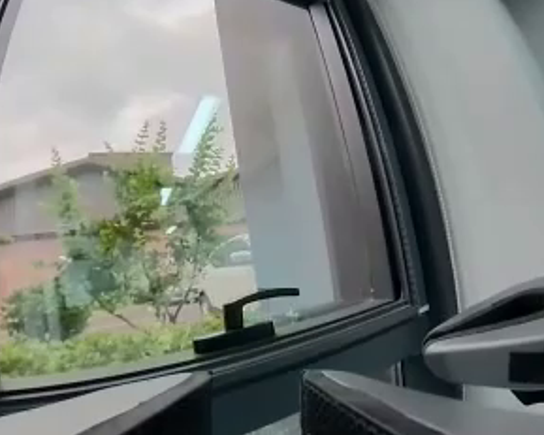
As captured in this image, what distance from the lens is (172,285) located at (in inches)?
14.11

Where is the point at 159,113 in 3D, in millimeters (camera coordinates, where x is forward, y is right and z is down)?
(401, -170, -159)

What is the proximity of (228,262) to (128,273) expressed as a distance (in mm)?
139

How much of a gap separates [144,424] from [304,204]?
0.449m

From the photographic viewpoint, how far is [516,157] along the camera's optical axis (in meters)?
0.382

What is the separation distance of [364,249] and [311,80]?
37.2 centimetres

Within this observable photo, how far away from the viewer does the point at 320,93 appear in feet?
1.917

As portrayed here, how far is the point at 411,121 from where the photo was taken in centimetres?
52.7

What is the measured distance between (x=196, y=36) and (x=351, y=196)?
422mm

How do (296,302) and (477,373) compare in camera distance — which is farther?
(296,302)

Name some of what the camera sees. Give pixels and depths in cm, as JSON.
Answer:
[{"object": "handle", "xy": [236, 317], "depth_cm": 37.2}]

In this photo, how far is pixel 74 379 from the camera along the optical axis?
250 mm

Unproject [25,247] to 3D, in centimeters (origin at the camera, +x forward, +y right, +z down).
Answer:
(27.8, -30.1, 3.3)

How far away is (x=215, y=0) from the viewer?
502 millimetres

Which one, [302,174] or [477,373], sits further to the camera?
[302,174]

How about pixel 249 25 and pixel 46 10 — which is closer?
pixel 46 10

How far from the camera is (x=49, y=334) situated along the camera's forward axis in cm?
27.0

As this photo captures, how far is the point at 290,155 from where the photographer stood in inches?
19.85
